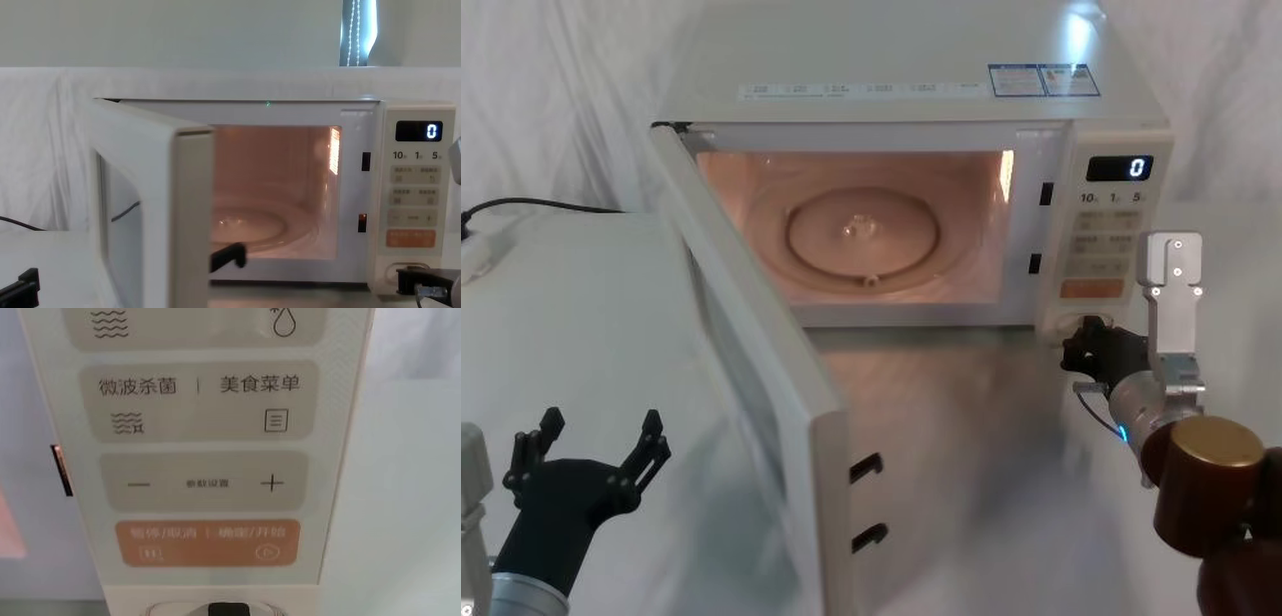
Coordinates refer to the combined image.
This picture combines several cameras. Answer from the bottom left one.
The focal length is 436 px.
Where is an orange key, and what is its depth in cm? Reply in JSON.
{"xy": [208, 542], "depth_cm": 14.2}
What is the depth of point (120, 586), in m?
0.160
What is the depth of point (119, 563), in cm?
15.1
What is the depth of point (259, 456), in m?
0.120
